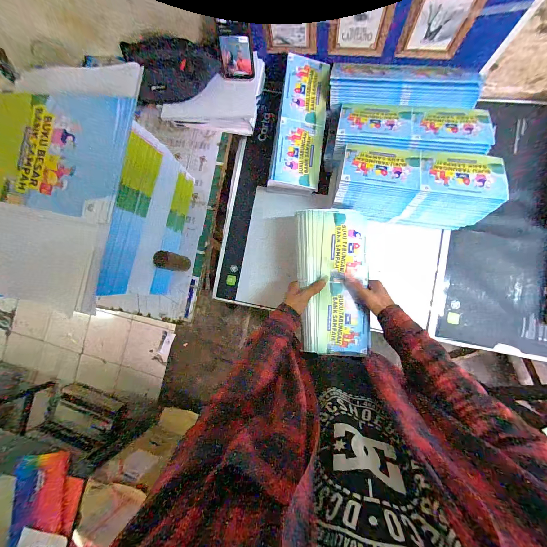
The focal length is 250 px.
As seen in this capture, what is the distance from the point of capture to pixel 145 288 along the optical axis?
0.579 metres

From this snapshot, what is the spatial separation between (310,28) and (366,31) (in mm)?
122

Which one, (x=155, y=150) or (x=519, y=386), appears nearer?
(x=155, y=150)

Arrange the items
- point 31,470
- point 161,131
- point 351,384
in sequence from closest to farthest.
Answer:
point 351,384 → point 161,131 → point 31,470

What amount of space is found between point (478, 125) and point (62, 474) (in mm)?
1849

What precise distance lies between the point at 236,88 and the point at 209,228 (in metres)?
0.360

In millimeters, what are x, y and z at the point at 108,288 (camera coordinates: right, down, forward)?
(-310, 28, 467)

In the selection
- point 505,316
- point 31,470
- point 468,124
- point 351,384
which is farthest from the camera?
point 31,470

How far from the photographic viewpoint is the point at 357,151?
0.533 metres

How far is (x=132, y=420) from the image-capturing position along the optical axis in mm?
1562

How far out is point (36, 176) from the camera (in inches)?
18.90

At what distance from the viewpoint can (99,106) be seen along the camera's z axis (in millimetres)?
444

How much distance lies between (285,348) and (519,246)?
59.5 centimetres

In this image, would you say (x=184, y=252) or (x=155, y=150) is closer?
(x=155, y=150)

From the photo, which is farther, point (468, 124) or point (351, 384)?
point (468, 124)

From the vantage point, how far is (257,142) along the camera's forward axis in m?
0.707

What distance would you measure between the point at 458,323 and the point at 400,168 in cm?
38.9

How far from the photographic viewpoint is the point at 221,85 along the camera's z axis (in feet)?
2.070

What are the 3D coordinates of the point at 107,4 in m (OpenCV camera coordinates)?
(-0.426, -0.690, 0.637)

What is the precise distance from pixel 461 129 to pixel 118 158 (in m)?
0.681

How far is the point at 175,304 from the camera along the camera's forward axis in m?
0.662

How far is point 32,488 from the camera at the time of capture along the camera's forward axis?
3.301ft

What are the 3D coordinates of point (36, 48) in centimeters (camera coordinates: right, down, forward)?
(-72.4, -68.7, 75.7)
